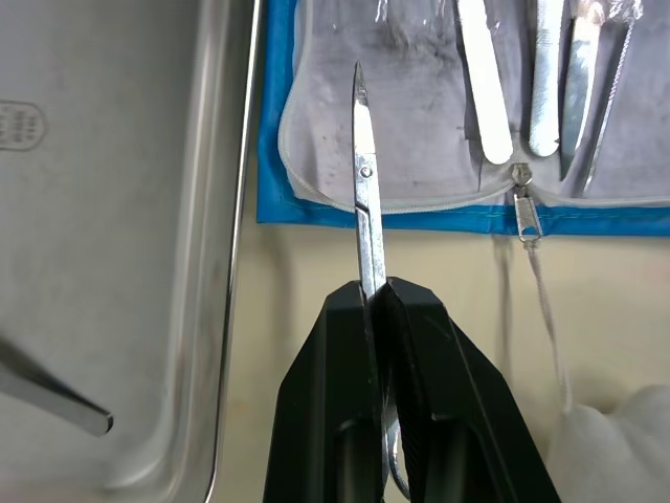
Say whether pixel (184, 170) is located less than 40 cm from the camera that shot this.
Yes.
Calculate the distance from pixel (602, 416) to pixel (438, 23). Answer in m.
0.152
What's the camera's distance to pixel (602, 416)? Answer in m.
0.143
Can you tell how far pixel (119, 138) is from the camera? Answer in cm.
16.4
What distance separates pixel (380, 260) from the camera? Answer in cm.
9.7
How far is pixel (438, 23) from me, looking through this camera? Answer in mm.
151
